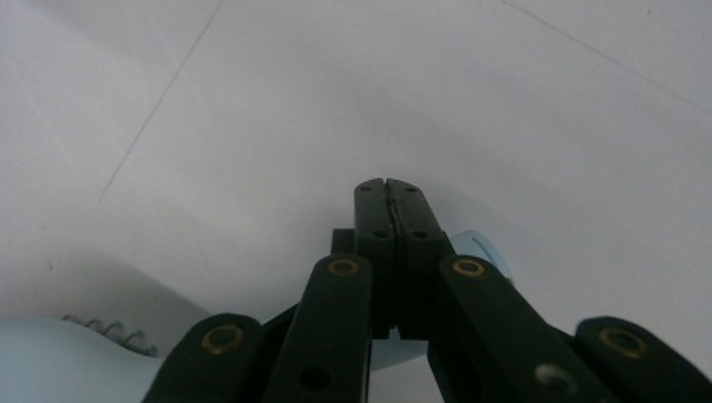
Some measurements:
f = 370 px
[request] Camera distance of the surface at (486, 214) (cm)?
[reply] around 12.8 centimeters
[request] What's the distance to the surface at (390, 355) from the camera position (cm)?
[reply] around 9.7 centimeters
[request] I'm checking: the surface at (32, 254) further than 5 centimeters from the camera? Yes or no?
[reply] yes
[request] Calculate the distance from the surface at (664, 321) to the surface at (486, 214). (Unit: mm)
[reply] around 74 millimeters
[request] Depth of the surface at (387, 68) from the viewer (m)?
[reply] around 0.130 meters
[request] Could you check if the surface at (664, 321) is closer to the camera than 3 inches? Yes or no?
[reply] no
